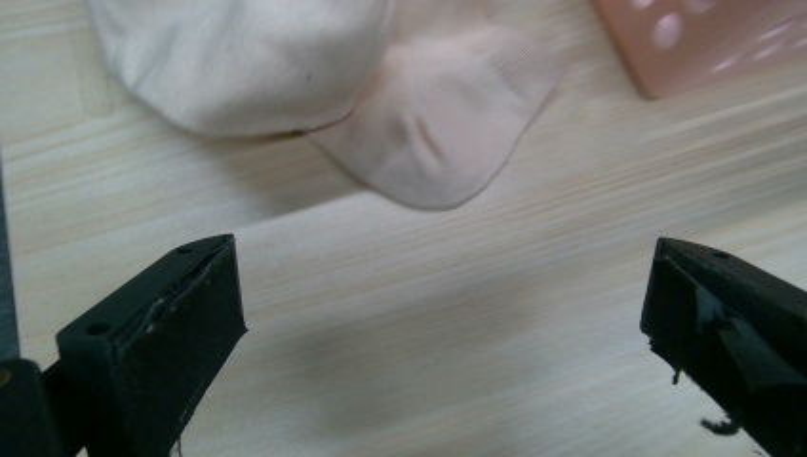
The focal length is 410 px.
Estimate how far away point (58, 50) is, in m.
0.14
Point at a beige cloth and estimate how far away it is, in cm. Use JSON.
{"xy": [413, 84], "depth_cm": 14.4}
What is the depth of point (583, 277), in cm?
13.1
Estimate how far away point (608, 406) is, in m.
0.12
